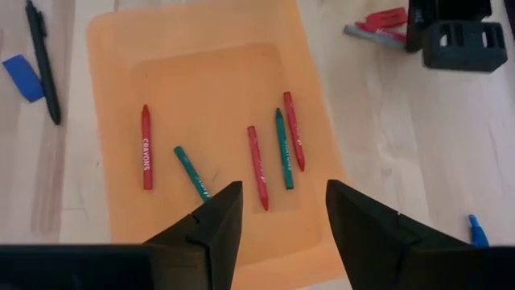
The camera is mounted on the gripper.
Q1. Poking the orange bin at (113,48) so it moves away from the image's vertical centre line: left or right side?
A: left
B: right
A1. B

Q2. Suppose a robot must pull the orange bin at (113,48), not push it, so it ends up further off-centre in the image. Which side of the orange bin at (113,48) should the gripper hold, left or right?
A: right
B: left
A2. B

